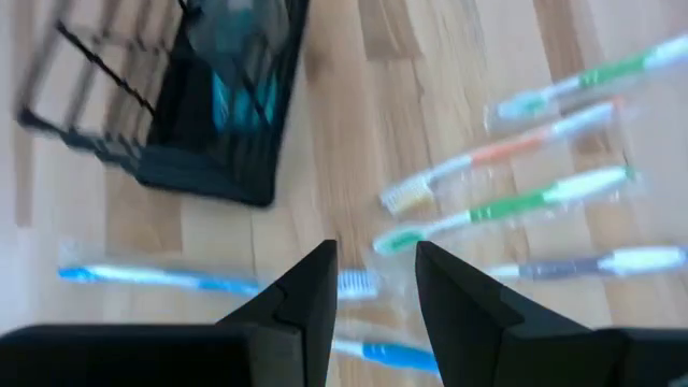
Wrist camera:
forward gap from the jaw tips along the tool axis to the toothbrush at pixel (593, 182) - 0.125 metres
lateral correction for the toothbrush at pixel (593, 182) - right by 0.157 metres
